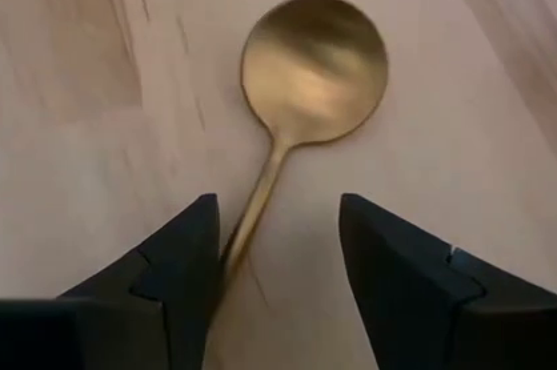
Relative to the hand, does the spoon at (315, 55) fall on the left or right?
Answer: right
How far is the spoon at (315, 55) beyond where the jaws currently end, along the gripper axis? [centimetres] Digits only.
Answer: 4.0
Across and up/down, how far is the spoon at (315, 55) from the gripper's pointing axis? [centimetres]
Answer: right 1.1, up 3.1
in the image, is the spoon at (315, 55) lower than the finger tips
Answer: no
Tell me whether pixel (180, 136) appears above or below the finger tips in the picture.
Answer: above
